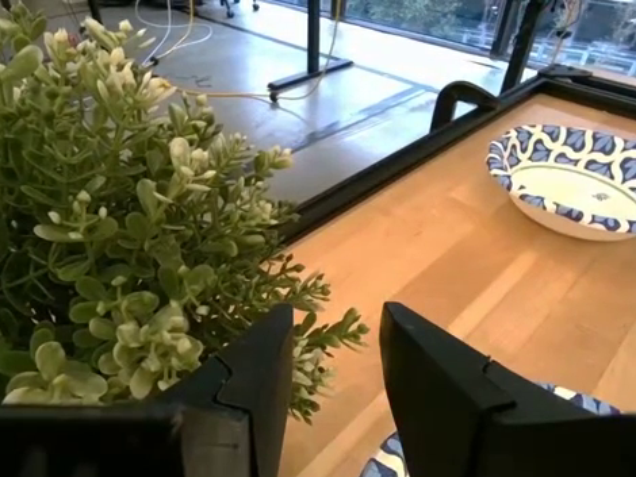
Viewed through the wrist-mounted camera, the green plant at 37,203 is displaced vertically from the gripper's boresight by 0.028 m up.
The green plant at 37,203 lies to the gripper's left.
The fingertips would draw level with the green plant at 37,203 after a forward move of 0.012 m.
